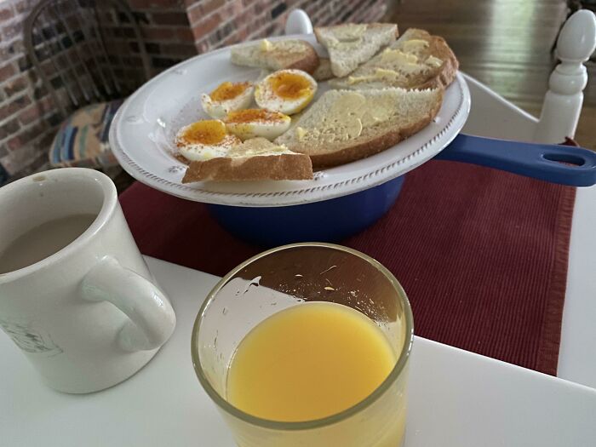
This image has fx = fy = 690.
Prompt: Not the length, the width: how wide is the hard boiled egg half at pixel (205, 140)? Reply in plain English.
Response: Somewhere near 0.035 m.

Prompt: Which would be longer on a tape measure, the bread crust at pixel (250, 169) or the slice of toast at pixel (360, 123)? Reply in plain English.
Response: The slice of toast is larger.

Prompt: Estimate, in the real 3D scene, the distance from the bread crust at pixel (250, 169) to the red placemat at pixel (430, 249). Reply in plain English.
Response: Somewhere around 0.155 m.

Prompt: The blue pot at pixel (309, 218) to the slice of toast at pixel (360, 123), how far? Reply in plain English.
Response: Around 0.114 m, point to point.

